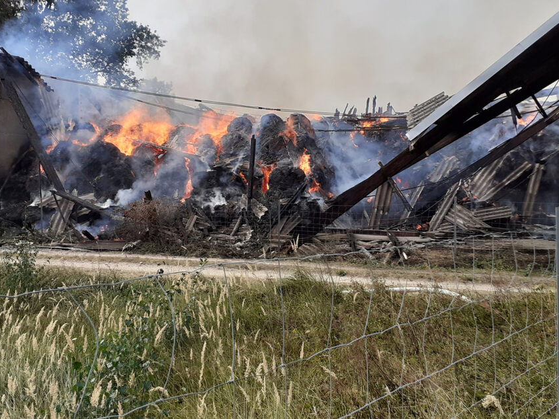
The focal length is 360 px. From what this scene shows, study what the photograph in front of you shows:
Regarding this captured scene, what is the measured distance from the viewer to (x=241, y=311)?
4821 mm

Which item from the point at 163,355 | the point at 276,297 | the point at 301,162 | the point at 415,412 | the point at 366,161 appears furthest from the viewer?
the point at 366,161

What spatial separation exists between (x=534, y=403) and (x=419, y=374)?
36.7 inches

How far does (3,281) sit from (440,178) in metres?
18.3

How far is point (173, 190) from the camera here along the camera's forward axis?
1874 cm

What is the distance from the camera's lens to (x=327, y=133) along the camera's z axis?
2529 centimetres

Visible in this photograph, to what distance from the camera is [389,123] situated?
24.5m

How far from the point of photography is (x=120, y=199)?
17952mm

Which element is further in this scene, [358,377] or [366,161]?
[366,161]

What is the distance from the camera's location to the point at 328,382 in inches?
133

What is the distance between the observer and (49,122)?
20383 millimetres

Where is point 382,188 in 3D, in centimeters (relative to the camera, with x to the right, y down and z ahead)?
(366, -74, 1282)

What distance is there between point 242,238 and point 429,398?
11.1 metres

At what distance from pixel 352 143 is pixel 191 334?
2283 centimetres

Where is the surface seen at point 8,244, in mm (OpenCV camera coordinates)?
(-10146, 1327, 13574)

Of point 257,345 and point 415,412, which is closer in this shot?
point 415,412

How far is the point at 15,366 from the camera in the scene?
3145 millimetres

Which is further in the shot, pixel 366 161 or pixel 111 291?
pixel 366 161

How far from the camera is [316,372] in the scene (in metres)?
3.58

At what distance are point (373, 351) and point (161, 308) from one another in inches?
106

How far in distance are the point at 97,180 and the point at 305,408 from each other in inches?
745

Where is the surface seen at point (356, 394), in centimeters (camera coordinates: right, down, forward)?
(65, 156, 303)

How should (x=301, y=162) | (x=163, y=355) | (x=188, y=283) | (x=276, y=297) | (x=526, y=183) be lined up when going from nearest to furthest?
(x=163, y=355)
(x=188, y=283)
(x=276, y=297)
(x=526, y=183)
(x=301, y=162)
